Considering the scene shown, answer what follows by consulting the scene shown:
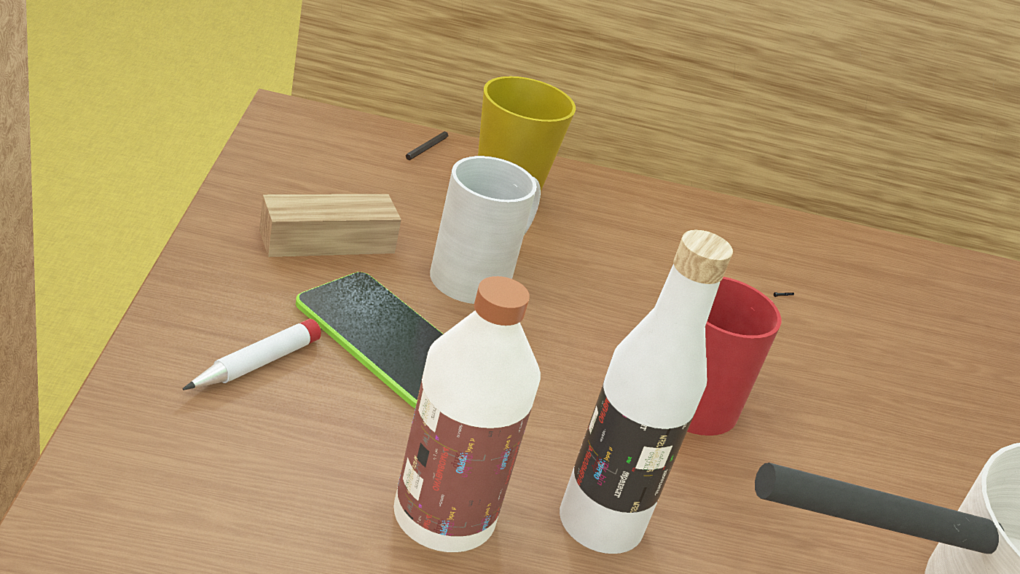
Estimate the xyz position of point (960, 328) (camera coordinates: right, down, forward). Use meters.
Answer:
(0.438, 0.041, 1.080)

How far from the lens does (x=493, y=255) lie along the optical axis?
91.2 centimetres

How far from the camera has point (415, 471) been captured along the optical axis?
69.1cm

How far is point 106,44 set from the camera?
9.244ft

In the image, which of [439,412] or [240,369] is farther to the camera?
[240,369]

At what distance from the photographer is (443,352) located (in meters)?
0.653

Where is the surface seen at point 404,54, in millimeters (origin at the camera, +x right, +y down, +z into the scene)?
(-134, -295, 1413)

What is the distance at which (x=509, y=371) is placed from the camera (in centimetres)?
64.3

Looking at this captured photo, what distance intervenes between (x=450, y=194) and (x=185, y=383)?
0.851 ft

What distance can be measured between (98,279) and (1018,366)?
1.607 meters

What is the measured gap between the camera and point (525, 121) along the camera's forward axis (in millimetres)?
1002

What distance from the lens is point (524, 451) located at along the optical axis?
31.66 inches

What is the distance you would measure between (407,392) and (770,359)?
0.338 m

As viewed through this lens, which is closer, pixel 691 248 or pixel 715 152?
pixel 691 248

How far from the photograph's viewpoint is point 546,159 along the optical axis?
104.2 cm

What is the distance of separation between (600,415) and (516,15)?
795 mm

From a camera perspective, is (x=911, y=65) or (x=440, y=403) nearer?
(x=440, y=403)

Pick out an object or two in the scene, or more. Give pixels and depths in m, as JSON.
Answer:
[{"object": "block", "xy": [328, 224], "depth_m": 0.930}]
